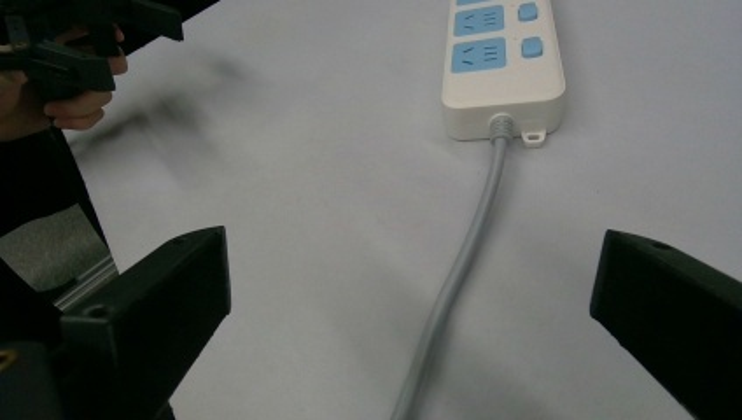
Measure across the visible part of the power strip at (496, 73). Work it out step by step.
True size ≈ 6.9 cm
Edge pixels: (445, 73), (562, 73)
Size in pixels = 562 − 445 = 117 px
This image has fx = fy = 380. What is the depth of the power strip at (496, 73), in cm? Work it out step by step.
Distance from the camera = focal length × true size / size in pixels = 380 × 6.9 / 117 = 22.4 cm
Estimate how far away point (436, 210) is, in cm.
22.2
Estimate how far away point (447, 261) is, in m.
0.202
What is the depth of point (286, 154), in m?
0.291
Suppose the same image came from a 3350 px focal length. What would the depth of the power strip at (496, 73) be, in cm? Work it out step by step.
Distance from the camera = focal length × true size / size in pixels = 3350 × 6.9 / 117 = 197.6 cm
